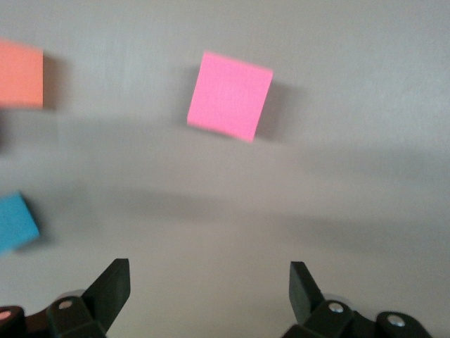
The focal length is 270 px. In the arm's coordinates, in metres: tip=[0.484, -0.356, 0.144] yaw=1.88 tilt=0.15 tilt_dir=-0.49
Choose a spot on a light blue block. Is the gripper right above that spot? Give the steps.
Light blue block: at (19, 230)
Where the gripper would land: (232, 201)
Error right in the picture ≈ -0.260 m
Error up in the picture ≈ -0.036 m
Picture right, in the arm's axes = (cos(yaw), sin(yaw)) = (cos(1.88), sin(1.88)) = (-0.304, 0.953)
Picture up, in the arm's axes = (-sin(yaw), cos(yaw)) = (-0.953, -0.304)
Move = error right × picture right + error up × picture up = -0.260 × (-0.304, 0.953) + (-0.036) × (-0.953, -0.304) = (0.113, -0.237) m
Goal = tip + move = (0.484, -0.356) + (0.113, -0.237) = (0.597, -0.593) m
Distance to move = √(0.113² + (-0.237)²) = 0.263 m
Lined up (within 0.02 m)? 0.263 ≥ 0.02, so no
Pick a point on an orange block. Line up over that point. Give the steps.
Orange block: at (21, 60)
Where the gripper would land: (232, 201)
Error right in the picture ≈ -0.213 m
Error up in the picture ≈ 0.156 m
Picture right, in the arm's axes = (cos(yaw), sin(yaw)) = (cos(1.88), sin(1.88)) = (-0.304, 0.953)
Picture up, in the arm's axes = (-sin(yaw), cos(yaw)) = (-0.953, -0.304)
Move = error right × picture right + error up × picture up = -0.213 × (-0.304, 0.953) + 0.156 × (-0.953, -0.304) = (-0.084, -0.250) m
Goal = tip + move = (0.484, -0.356) + (-0.084, -0.250) = (0.400, -0.606) m
Distance to move = √((-0.084)² + (-0.250)²) = 0.264 m
Lined up to begin with (within 0.02 m)? 0.264 ≥ 0.02, so no
